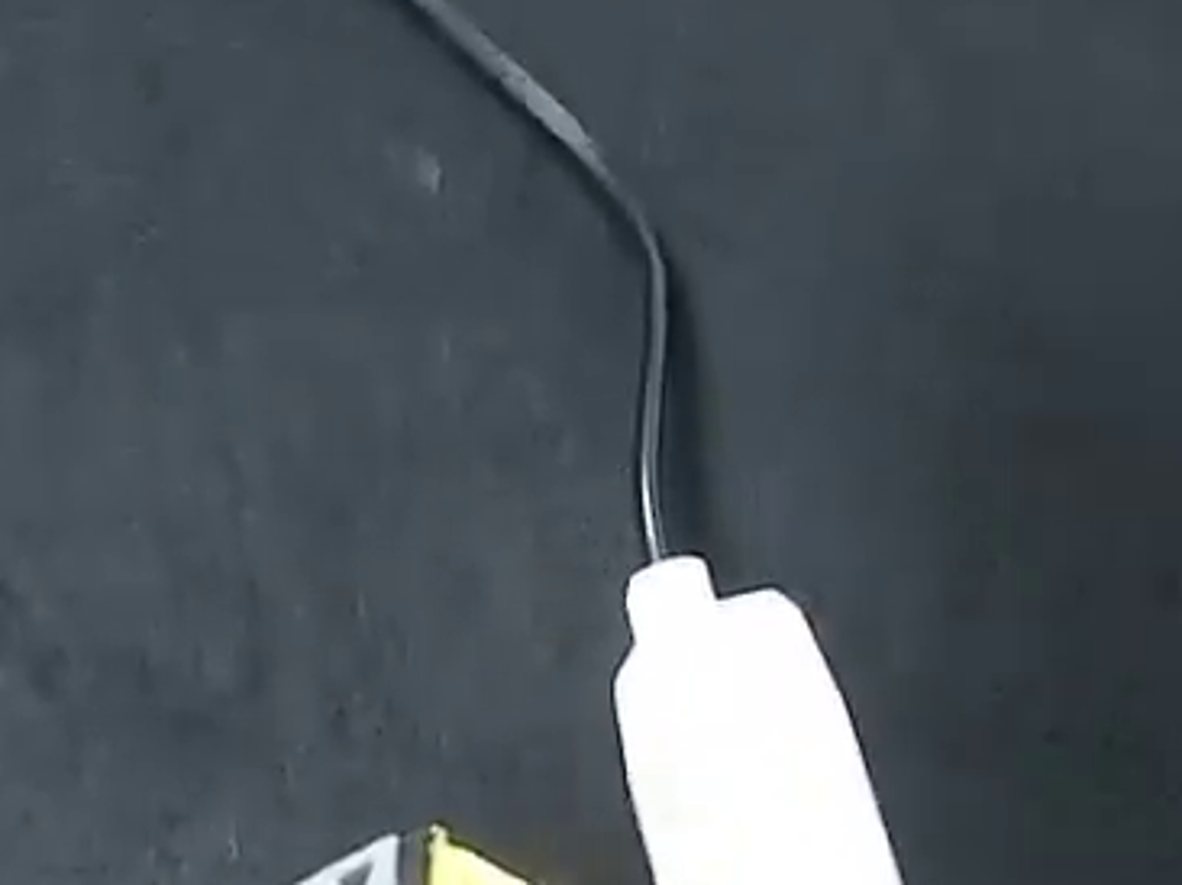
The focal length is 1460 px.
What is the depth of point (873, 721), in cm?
19.0
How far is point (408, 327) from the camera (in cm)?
20.4
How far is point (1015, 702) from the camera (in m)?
0.191
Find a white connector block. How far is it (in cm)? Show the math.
Pixel: (770, 815)
Opposite edges: (645, 837), (863, 768)
Span in the image = √((863 − 645)² + (837 − 768)²) = 229 px
Actual span ≈ 2.6 cm
Depth = focal length × actual span / span in the image = 1460 × 2.6 / 229 = 16.6 cm
